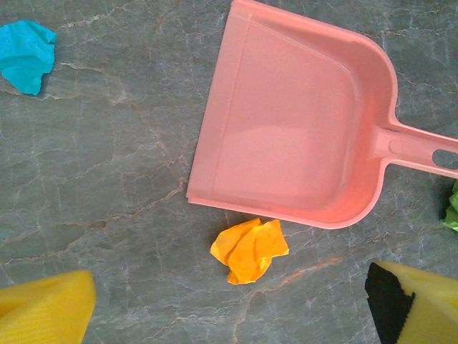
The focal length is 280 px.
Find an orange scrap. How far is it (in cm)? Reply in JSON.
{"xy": [250, 249], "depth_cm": 18.7}
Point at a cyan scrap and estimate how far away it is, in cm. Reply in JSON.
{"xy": [28, 54], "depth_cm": 16.0}
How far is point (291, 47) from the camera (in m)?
0.210
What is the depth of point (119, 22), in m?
0.181
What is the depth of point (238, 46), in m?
0.200
